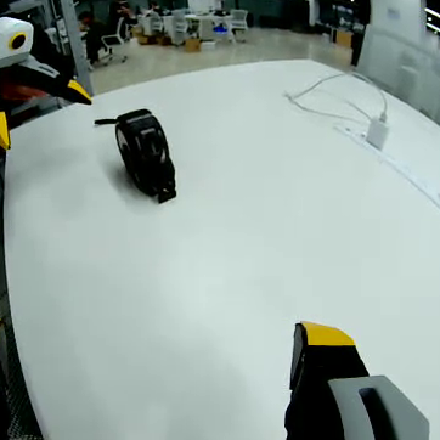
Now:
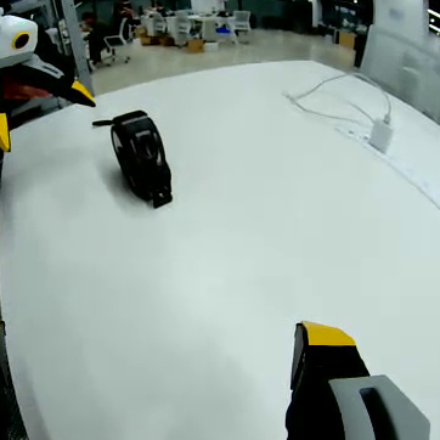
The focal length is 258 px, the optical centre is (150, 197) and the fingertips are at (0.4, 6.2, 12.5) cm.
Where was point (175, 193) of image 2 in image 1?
[179, 189]
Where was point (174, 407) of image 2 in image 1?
[171, 408]
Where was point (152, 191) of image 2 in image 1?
[156, 187]
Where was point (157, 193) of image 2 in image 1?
[161, 189]
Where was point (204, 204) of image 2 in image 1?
[204, 203]
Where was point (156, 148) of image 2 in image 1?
[160, 146]
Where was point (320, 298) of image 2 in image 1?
[319, 297]
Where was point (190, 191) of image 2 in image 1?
[191, 189]
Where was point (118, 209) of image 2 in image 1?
[122, 205]
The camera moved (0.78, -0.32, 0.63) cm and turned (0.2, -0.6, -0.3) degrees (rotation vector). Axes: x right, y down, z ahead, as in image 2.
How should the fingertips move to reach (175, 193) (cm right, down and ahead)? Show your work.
Match in image 1: (179, 189)
Lens distortion: small
Without the rotation = (179, 189) rotated by (-0.2, 0.6, 0.3) degrees = (182, 190)
Shift in x = 182 - 175 = 7 px, too small to triangulate
Depth ≈ 29.7 cm
Right of the camera = (x - centre x) × depth / focal length = (175 - 150) × 29.7 / 258 = 2.9 cm
Down from the camera = (y - centre y) × depth / focal length = (193 - 197) × 29.7 / 258 = -0.5 cm
From the fingertips = (right, down, depth) - fingertips = (2.9, -0.5, 29.7) - (0.4, 6.2, 12.5) = (2.5, -6.7, 17.2) cm
Would the fingertips close on that exact spot? no
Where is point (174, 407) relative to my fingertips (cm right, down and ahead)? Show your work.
Match in image 1: (171, 408)
Lens distortion: too large to triangulate
Depth ≈ 13.8 cm
Right of the camera ≈ 1.7 cm
Down from the camera ≈ 15.0 cm
From the fingertips = (right, down, depth) - fingertips = (1.7, 15.0, 13.8) - (0.4, 6.2, 12.5) = (1.3, 8.8, 1.3) cm
Would the fingertips close on that exact spot? no
